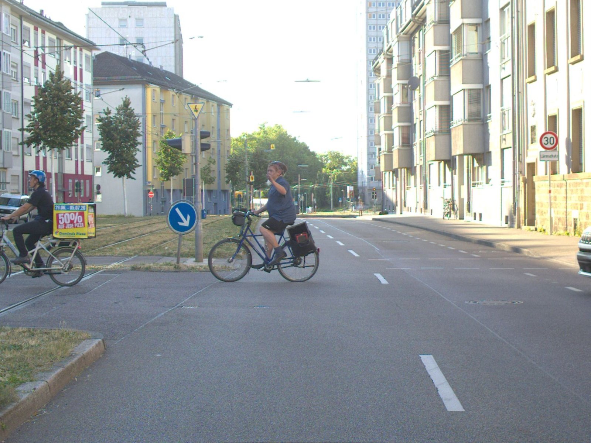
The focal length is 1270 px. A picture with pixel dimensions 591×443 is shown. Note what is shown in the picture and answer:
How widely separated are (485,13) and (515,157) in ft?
24.4

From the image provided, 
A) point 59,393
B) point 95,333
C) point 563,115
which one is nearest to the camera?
point 59,393

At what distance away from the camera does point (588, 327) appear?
1430 centimetres

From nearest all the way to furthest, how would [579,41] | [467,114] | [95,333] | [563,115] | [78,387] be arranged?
[78,387]
[95,333]
[579,41]
[563,115]
[467,114]

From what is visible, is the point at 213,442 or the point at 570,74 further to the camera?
the point at 570,74

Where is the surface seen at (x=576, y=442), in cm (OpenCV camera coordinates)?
(176, 137, 792)

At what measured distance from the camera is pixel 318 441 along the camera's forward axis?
7754mm

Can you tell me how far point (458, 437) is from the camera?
7931 millimetres

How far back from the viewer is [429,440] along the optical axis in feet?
25.8

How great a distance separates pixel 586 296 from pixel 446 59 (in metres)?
45.7

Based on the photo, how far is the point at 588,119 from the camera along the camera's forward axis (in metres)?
38.1

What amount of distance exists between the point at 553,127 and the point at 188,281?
77.7ft

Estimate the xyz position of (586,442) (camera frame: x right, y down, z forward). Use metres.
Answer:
(1.81, 1.37, 7.90)

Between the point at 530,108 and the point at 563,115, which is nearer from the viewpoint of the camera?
the point at 563,115

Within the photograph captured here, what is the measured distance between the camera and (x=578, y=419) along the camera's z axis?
869 cm

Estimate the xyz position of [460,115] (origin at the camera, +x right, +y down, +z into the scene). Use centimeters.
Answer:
(821, -527, 6320)

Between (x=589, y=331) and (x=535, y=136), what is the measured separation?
32174 mm

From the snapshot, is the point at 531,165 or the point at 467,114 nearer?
the point at 531,165

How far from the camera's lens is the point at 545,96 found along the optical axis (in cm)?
4403

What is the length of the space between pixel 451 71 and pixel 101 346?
53381mm

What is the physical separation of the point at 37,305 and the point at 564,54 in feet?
93.6

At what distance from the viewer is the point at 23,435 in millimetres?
7789

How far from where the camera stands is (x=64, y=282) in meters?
20.5
